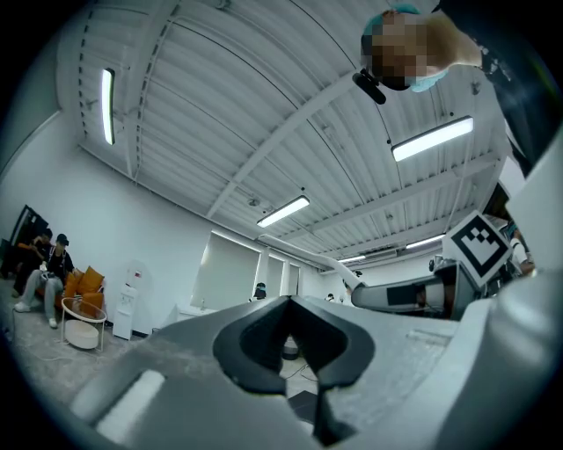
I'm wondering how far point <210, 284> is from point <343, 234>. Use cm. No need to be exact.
Roughly 332 cm
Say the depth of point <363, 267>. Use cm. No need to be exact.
Roughly 384 cm
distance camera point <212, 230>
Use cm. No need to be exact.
Roughly 286 cm
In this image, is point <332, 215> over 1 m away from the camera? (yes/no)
Yes
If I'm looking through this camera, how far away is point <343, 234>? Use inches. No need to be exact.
Roughly 126 in
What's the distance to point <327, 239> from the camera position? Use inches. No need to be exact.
Roughly 137 in
